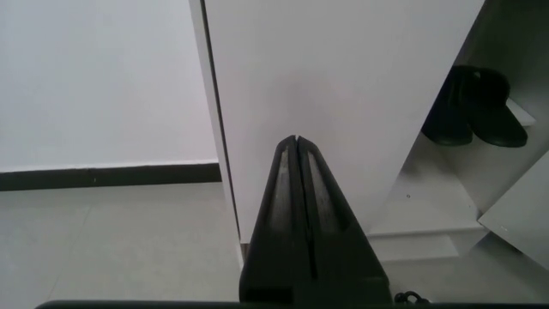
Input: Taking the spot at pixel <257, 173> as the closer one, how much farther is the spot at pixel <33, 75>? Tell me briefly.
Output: By about 20.0 cm.
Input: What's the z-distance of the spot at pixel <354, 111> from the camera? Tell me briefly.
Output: 34.8 cm.
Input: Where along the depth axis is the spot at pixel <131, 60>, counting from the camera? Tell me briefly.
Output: Maybe 60.1 cm.
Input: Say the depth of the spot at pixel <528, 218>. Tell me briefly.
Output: 52.7 cm.
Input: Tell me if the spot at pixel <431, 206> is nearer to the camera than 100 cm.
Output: yes
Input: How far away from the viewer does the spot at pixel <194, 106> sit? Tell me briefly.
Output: Estimated at 69.1 cm.
